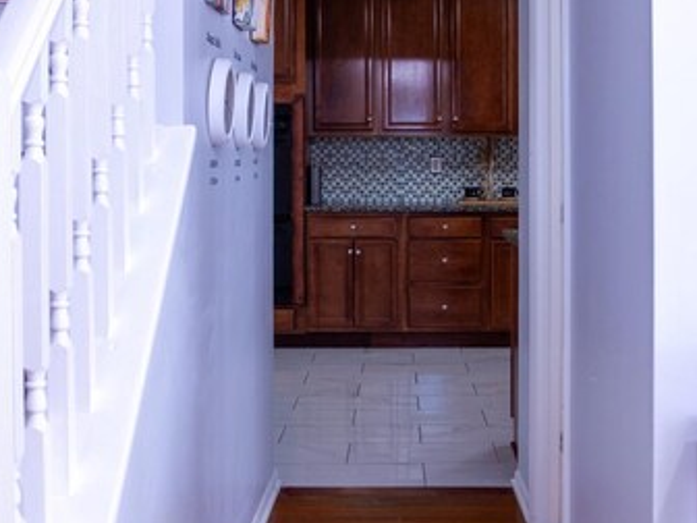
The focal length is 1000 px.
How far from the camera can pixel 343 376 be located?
6142 millimetres

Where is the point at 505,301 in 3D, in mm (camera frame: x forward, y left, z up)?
(7008, -1102, -284)

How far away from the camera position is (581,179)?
2.46 m

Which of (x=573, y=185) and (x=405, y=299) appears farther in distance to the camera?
(x=405, y=299)

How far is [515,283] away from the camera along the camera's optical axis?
4005mm

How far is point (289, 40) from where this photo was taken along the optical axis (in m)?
7.01

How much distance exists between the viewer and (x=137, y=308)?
178 cm

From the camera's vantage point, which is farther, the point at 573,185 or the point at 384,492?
the point at 384,492

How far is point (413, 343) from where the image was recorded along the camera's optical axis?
23.6 feet

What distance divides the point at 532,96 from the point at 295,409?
2.45 meters

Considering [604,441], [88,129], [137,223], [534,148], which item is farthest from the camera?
[534,148]

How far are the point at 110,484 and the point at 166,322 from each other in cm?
48

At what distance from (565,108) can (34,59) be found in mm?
1678

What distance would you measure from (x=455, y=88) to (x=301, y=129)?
3.77 ft

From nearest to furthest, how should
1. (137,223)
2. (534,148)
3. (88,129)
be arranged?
(88,129), (137,223), (534,148)

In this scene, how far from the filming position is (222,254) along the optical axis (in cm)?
273

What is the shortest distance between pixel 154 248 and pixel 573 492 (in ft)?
4.50

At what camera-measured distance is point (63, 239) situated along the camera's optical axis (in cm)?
141

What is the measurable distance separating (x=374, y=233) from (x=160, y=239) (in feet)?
16.9

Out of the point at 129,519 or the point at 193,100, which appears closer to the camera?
the point at 129,519

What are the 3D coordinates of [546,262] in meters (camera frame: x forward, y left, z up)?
(3.42, -0.68, 0.00)

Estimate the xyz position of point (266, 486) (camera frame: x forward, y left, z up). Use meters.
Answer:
(3.67, 0.30, -0.82)

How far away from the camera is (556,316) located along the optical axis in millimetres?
3378
